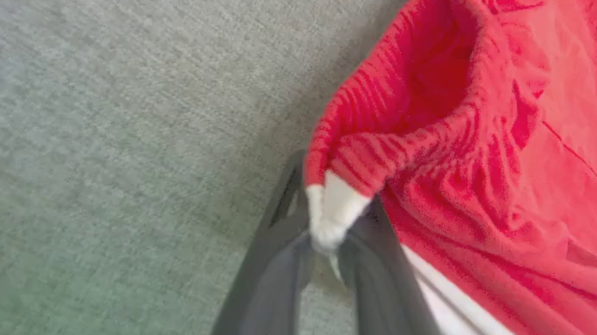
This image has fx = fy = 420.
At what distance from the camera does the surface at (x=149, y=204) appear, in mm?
105
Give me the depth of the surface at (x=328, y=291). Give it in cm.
13.1
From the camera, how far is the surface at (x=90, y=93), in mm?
99
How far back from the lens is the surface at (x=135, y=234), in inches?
4.1
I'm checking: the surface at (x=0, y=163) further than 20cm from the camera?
No
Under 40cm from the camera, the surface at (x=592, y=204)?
Yes
